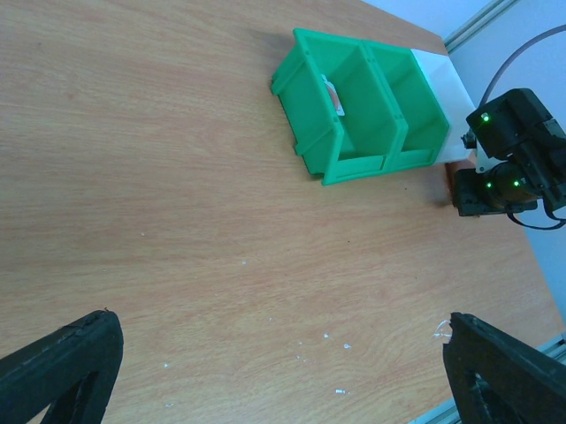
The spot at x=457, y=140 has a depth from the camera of 58.3 centimeters.
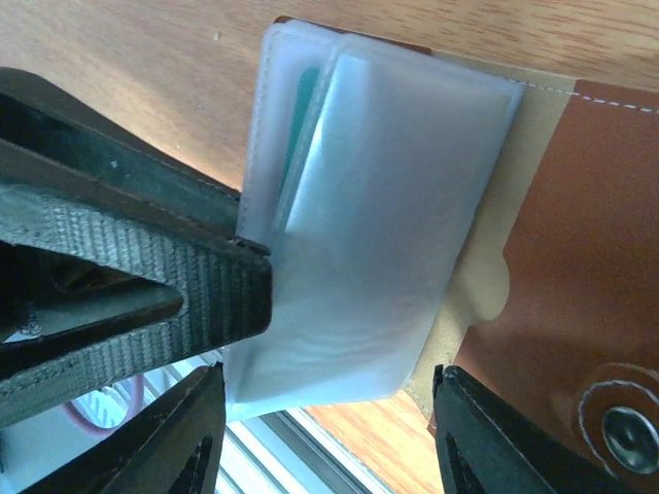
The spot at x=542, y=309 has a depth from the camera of 10.4 centimeters.
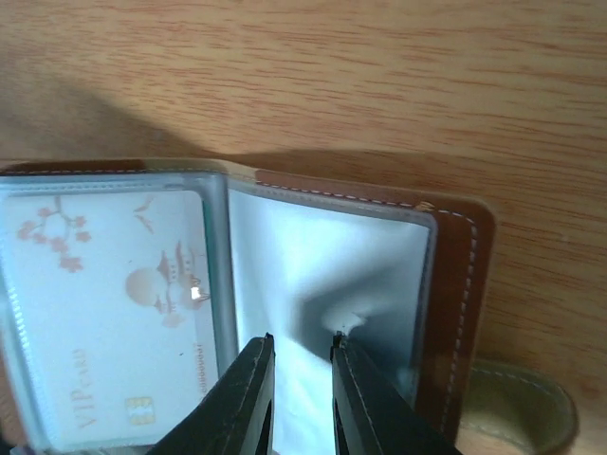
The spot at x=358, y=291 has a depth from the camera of 8.7 centimeters.
